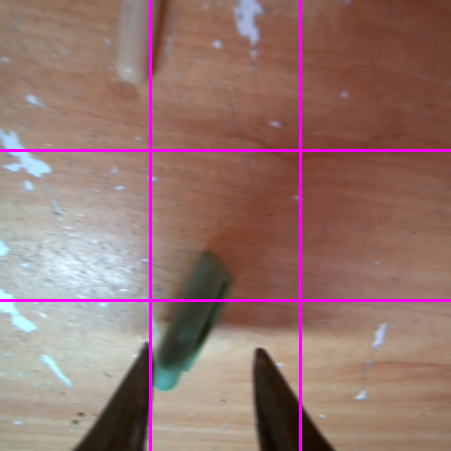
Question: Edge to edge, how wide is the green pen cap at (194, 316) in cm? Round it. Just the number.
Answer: 2

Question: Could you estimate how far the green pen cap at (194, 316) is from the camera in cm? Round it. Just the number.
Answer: 10

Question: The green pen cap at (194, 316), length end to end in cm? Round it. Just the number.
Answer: 6

